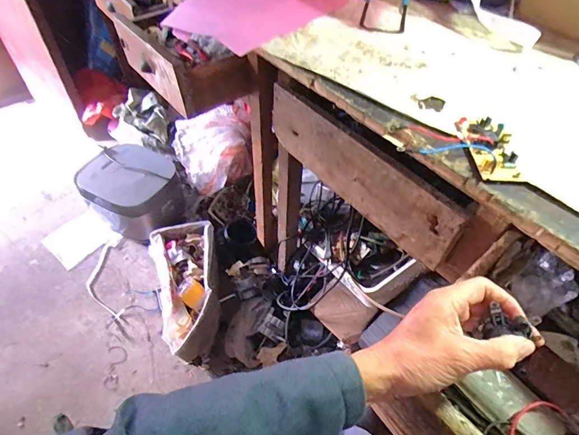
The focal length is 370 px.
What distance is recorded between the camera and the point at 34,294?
43.18 inches

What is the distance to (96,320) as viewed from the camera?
3.585 ft

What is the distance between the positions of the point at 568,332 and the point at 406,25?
1.737ft

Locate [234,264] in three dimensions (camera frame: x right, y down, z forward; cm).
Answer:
(-16.4, 14.2, 110.0)

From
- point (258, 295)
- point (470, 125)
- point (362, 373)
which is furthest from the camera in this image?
point (258, 295)

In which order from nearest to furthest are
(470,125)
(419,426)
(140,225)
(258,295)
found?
(419,426) → (470,125) → (258,295) → (140,225)

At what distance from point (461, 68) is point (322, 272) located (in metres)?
0.59

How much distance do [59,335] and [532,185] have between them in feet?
3.92

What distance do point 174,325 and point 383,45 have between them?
845mm

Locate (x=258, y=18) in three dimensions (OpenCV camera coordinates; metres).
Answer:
(-0.059, -0.376, 0.694)

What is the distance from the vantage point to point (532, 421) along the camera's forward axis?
1.303 ft

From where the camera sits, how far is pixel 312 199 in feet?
3.48

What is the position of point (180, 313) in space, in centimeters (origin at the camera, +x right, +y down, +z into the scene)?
(-30.2, 26.4, 101.2)

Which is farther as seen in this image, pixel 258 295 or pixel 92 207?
pixel 92 207

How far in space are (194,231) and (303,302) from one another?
16.13 inches

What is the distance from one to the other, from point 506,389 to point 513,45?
52.4 centimetres

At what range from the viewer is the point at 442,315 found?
31.7 cm

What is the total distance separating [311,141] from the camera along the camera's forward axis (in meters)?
0.65

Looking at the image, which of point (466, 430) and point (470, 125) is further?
point (470, 125)

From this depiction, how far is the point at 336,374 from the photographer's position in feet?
1.04

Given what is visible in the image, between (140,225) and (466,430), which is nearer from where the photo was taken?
(466,430)

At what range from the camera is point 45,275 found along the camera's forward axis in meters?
1.18

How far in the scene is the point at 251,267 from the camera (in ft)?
3.91
